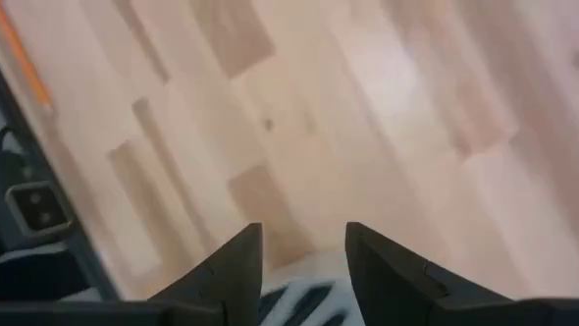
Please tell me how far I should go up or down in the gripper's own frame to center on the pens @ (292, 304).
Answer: 14.1 centimetres down
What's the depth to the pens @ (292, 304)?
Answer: 27.1 centimetres
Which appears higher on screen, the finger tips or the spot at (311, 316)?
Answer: the finger tips
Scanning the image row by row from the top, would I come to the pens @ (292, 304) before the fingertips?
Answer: no
